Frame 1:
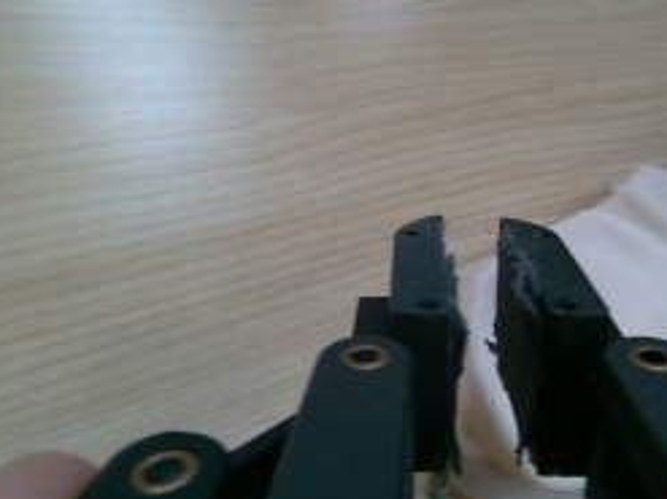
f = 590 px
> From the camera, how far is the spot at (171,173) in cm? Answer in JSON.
{"value_cm": 19.6}
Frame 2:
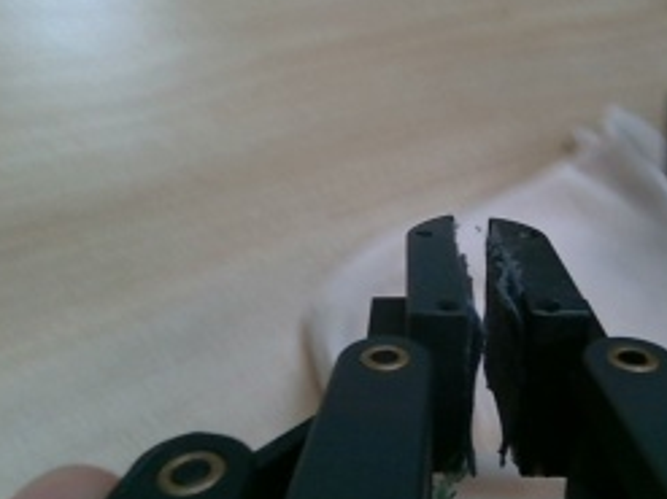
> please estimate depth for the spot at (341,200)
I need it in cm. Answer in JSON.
{"value_cm": 16.5}
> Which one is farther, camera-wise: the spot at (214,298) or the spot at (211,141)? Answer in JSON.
{"value": "spot at (211,141)"}
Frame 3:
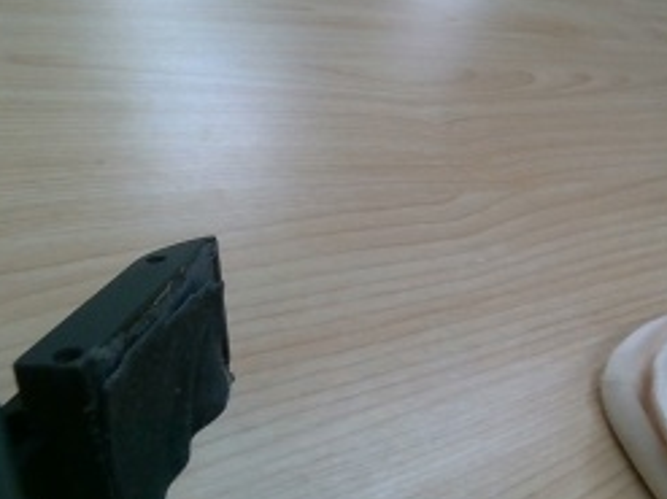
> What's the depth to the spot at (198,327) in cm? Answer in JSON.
{"value_cm": 8.9}
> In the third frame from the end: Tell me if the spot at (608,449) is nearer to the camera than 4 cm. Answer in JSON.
{"value": false}
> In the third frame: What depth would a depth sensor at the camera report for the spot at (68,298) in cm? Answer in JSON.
{"value_cm": 16.7}
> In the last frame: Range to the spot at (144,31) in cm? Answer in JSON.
{"value_cm": 26.8}
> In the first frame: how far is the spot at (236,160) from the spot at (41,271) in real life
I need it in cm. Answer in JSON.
{"value_cm": 7.0}
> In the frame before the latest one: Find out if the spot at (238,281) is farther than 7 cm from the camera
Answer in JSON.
{"value": true}
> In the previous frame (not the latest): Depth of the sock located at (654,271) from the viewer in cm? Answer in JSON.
{"value_cm": 17.9}
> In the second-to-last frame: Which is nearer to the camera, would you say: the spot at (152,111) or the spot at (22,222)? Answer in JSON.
{"value": "spot at (22,222)"}
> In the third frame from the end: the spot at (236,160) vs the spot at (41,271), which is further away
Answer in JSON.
{"value": "spot at (236,160)"}
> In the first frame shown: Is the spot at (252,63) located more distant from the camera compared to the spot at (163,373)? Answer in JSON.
{"value": true}
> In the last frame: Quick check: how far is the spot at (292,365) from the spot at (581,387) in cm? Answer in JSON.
{"value_cm": 9.3}
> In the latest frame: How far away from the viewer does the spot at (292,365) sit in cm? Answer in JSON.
{"value_cm": 16.5}
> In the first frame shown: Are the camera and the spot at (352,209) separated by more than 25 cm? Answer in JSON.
{"value": false}
